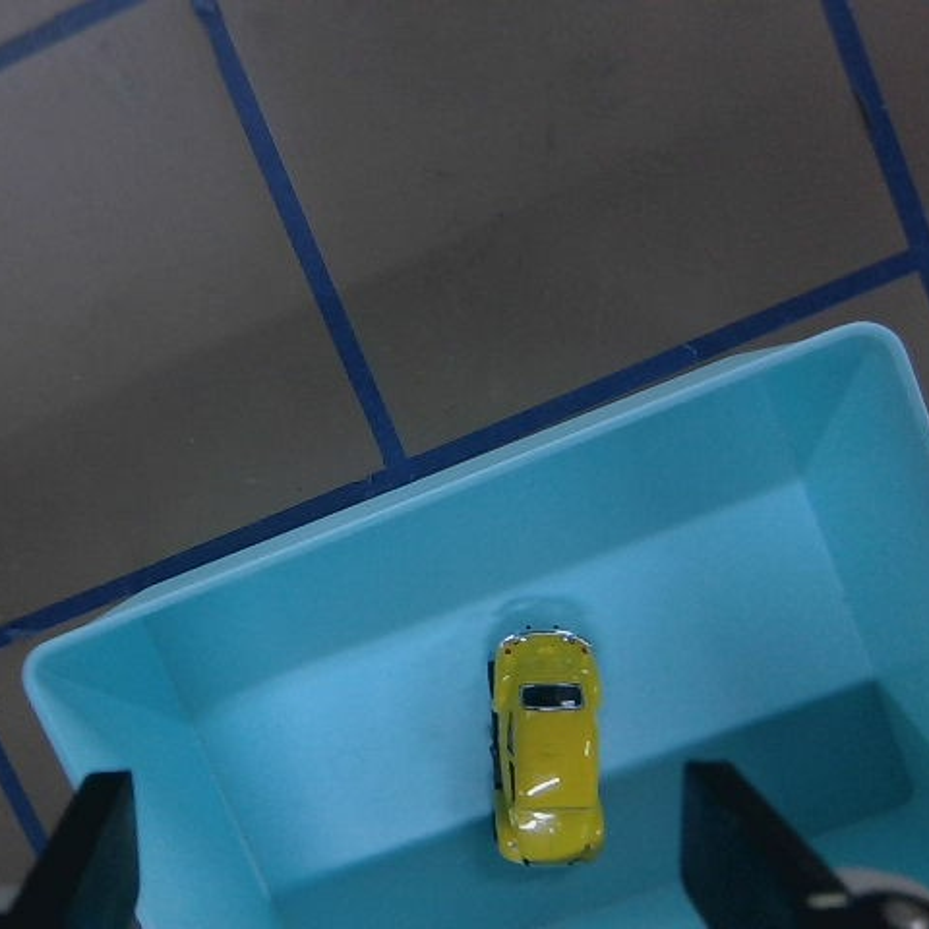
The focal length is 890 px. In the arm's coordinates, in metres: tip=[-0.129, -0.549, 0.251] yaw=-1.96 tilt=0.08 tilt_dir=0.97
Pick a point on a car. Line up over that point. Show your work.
Car: at (540, 672)
Where the gripper would land: (407, 552)
Gap right in the picture ≈ 0.056 m
Gap up in the picture ≈ -0.047 m
Picture right, in the arm's axes = (cos(yaw), sin(yaw)) = (cos(-1.96), sin(-1.96)) = (-0.379, -0.925)
Picture up, in the arm's axes = (-sin(yaw), cos(yaw)) = (0.925, -0.379)
Move = gap right · picture right + gap up · picture up = 0.056 · (-0.379, -0.925) + (-0.047) · (0.925, -0.379) = (-0.065, -0.034) m
New position = tip + move = (-0.129, -0.549) + (-0.065, -0.034) = (-0.194, -0.583) m
Length of the move = √((-0.065)² + (-0.034)²) = 0.073 m
Lined up before moving (within 0.02 m)? 0.073 ≥ 0.02, so no
